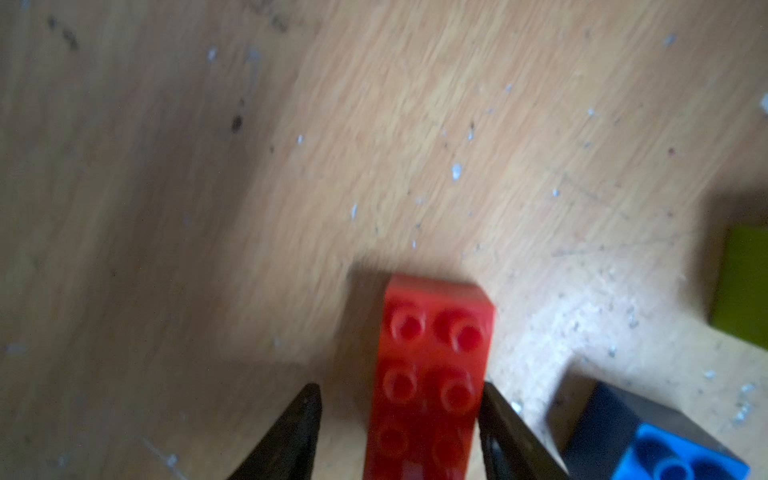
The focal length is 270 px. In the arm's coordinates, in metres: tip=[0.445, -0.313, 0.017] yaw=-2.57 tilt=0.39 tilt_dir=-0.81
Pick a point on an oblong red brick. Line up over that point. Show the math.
Oblong red brick: pixel (428, 373)
Spot straight below the gripper: (392, 394)
Offset right in the image ≈ 0.012 m
Offset up in the image ≈ 0.016 m
Image right, in the arm's axes = (cos(yaw), sin(yaw)) = (cos(-2.57), sin(-2.57)) = (-0.841, -0.541)
Image up, in the arm's axes = (-sin(yaw), cos(yaw)) = (0.541, -0.841)
Move = offset right × image right + offset up × image up = 0.012 × (-0.841, -0.541) + 0.016 × (0.541, -0.841) = (-0.001, -0.020) m
Goal = tip + move = (0.445, -0.313) + (-0.001, -0.020) = (0.444, -0.333) m
Distance to move = √((-0.001)² + (-0.020)²) = 0.02002 m
Lined up already (within 0.02 m)? 0.02002 ≥ 0.02, so no
